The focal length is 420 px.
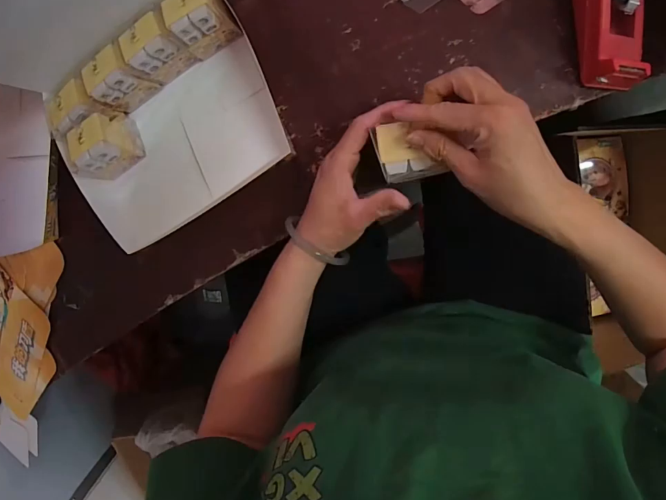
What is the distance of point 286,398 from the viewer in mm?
367

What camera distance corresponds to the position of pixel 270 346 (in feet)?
1.211

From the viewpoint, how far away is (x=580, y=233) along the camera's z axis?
0.265 meters

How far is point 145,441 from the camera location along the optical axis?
68.2cm

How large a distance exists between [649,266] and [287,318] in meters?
0.312

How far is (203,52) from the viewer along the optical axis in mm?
388

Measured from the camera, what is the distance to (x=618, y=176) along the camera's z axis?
706 mm

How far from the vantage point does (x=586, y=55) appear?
0.334 meters

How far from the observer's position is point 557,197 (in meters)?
0.263

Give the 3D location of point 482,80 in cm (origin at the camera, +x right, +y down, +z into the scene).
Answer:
(9.9, -12.1, 26.7)

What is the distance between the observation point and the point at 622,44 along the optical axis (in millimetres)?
304

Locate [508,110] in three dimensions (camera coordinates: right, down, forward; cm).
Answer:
(11.2, -9.5, 25.4)

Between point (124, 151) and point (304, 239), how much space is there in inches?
8.60

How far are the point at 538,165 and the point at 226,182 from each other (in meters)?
0.285

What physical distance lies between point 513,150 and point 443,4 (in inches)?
8.50

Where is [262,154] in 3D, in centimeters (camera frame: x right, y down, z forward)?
(-7.0, -9.1, 40.1)
